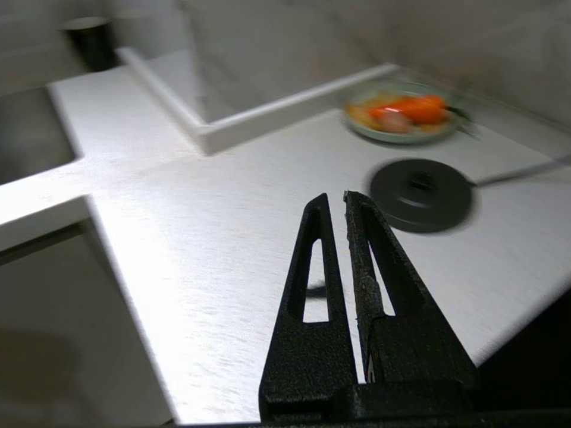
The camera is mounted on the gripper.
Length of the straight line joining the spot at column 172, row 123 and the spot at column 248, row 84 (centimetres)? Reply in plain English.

Close to 17.6 cm.

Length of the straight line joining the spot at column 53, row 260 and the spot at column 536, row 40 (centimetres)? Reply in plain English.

Close to 75.0 cm.

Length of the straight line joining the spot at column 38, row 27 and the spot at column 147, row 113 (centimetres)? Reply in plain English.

Close to 41.5 cm.

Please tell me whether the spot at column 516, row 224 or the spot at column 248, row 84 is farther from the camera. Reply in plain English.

The more distant is the spot at column 248, row 84.

